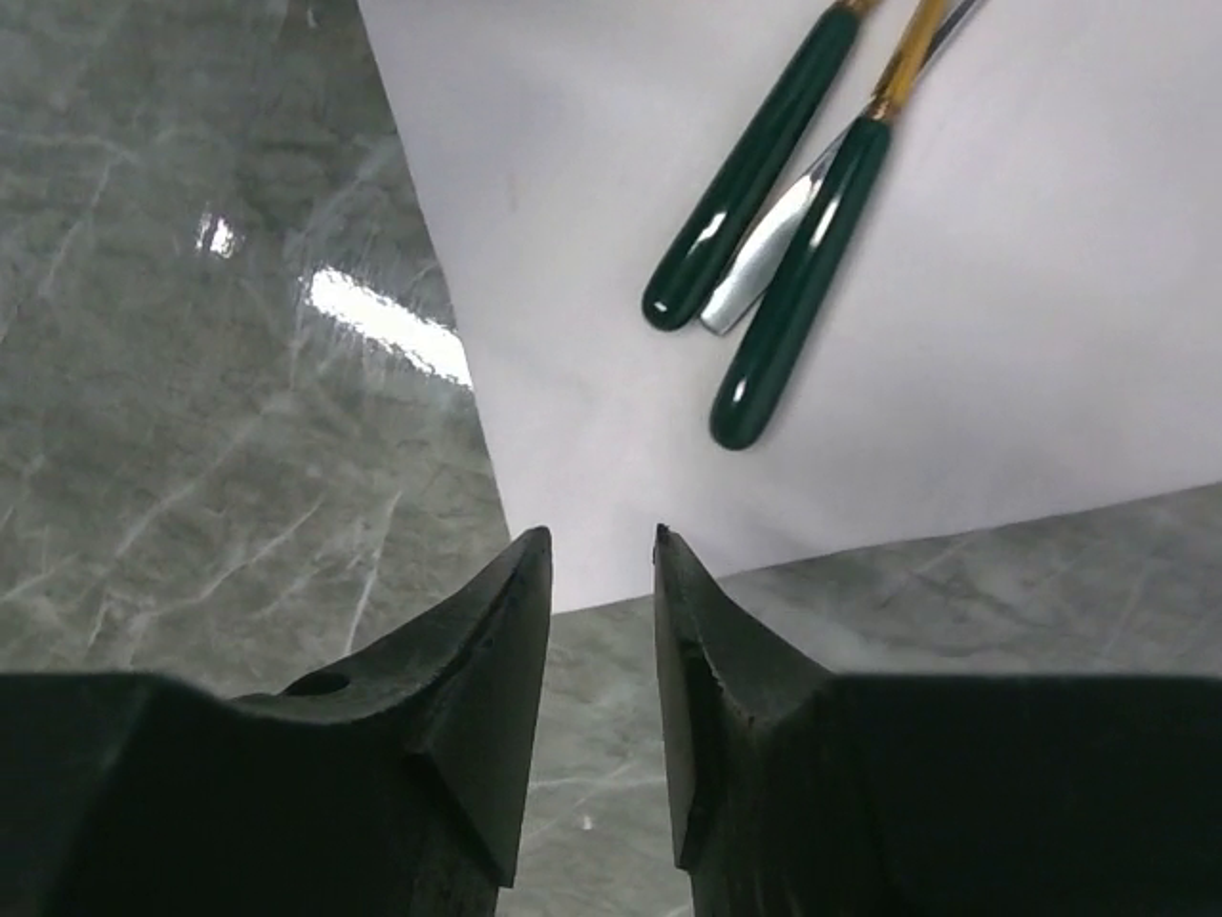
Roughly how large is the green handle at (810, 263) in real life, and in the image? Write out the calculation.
Actual size ≈ 8.3 cm
Edges: (726, 445), (877, 121)
Size in the image = sqrt((877 - 726)^2 + (445 - 121)^2) = 357 px
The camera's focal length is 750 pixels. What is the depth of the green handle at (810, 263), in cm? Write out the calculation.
Distance from the camera = focal length * actual size / size in the image = 750 * 8.3 / 357 = 17.4 cm
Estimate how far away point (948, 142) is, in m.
0.18
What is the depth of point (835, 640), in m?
0.21
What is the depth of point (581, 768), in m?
0.24
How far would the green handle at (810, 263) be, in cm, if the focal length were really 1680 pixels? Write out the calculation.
Distance from the camera = focal length * actual size / size in the image = 1680 * 8.3 / 357 = 39.1 cm
